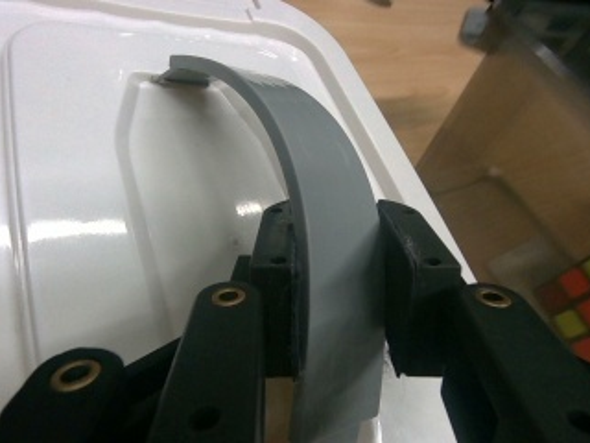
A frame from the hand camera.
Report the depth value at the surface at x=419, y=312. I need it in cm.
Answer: 7.6 centimetres
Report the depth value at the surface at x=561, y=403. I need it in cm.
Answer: 4.9 centimetres
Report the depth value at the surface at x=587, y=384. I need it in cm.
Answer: 5.2 centimetres
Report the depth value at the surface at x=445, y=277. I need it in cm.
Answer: 7.5 centimetres
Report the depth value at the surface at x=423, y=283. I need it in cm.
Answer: 7.4 centimetres
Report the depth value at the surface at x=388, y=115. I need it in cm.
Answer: 33.7 centimetres
